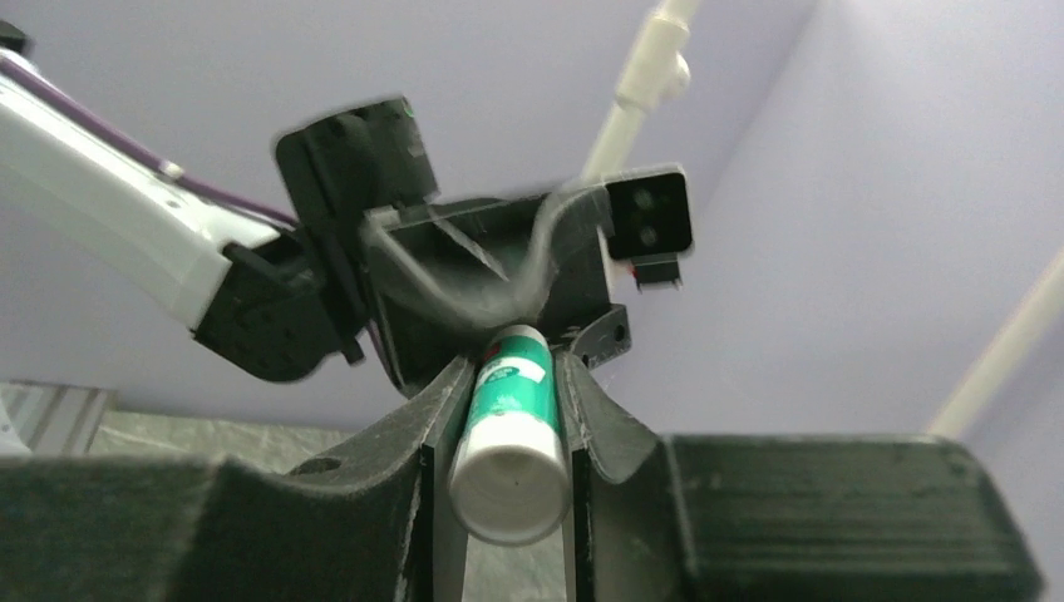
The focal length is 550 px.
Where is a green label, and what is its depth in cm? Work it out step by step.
Location: (515, 379)
Endpoints: (477, 383), (552, 383)
Apparent span = 552 − 477 = 75 px
Real span ≈ 1.7 cm
Depth = focal length × real span ÷ apparent span = 550 × 1.7 ÷ 75 = 12.5 cm
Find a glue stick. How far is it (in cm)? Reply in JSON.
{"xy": [511, 464], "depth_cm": 9.2}
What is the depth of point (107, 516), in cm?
3.2
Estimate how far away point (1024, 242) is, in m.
0.54
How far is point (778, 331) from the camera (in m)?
0.74
